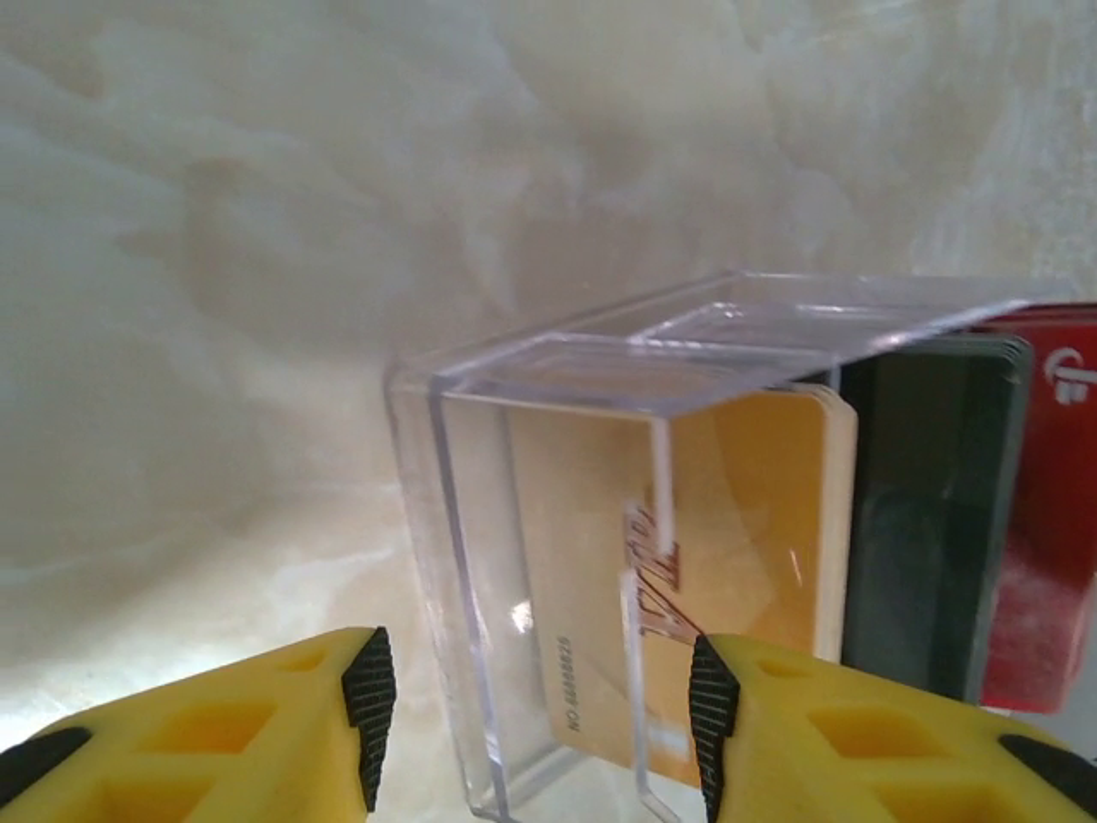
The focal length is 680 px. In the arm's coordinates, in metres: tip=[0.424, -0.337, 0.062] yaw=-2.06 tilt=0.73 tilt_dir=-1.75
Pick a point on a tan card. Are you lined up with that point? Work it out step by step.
Tan card: pixel (763, 462)
Going straight down, the gripper lands at: (397, 559)
Gap right in the image ~ 0.035 m
Gap up in the image ~ 0.026 m
Image right, in the arm's axes = (cos(yaw), sin(yaw)) = (cos(-2.06), sin(-2.06)) = (-0.470, -0.883)
Image up, in the arm's axes = (-sin(yaw), cos(yaw)) = (0.883, -0.470)
Move = gap right * image right + gap up * image up = 0.035 * (-0.470, -0.883) + 0.026 * (0.883, -0.470) = (0.007, -0.043) m
Target = tip + move = (0.424, -0.337) + (0.007, -0.043) = (0.431, -0.380) m
Length of the move = sqrt(0.007**2 + (-0.043)**2) = 0.044 m
Lined up (within 0.02 m)? 0.044 >= 0.02, so no
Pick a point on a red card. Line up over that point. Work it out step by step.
Red card: pixel (1046, 587)
Going straight down, the gripper lands at: (397, 559)
Gap right in the image ~ 0.102 m
Gap up in the image ~ -0.009 m
Image right, in the arm's axes = (cos(yaw), sin(yaw)) = (cos(-2.06), sin(-2.06)) = (-0.470, -0.883)
Image up, in the arm's axes = (-sin(yaw), cos(yaw)) = (0.883, -0.470)
Move = gap right * image right + gap up * image up = 0.102 * (-0.470, -0.883) + (-0.009) * (0.883, -0.470) = (-0.056, -0.086) m
Target = tip + move = (0.424, -0.337) + (-0.056, -0.086) = (0.368, -0.423) m
Length of the move = sqrt((-0.056)**2 + (-0.086)**2) = 0.103 m
Lined up before moving (within 0.02 m)? 0.103 >= 0.02, so no
